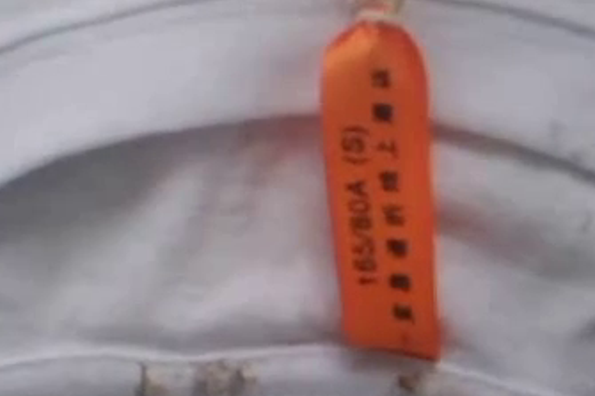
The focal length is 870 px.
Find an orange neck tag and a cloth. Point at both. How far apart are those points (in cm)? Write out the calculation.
Orange neck tag: at (375, 79), depth ~ 11.7 cm
Cloth: at (36, 20), depth ~ 12.6 cm
Offset in the image plane ~ 4.9 cm
Depth offset = 12.6 - 11.7 = 0.9 cm
Total distance = sqrt(offset in the image plane**2 + depth offset**2) = sqrt(4.9**2 + 0.9**2) = 5.0 cm
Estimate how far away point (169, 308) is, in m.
0.133
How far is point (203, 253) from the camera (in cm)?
13.1
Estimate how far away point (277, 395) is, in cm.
13.5
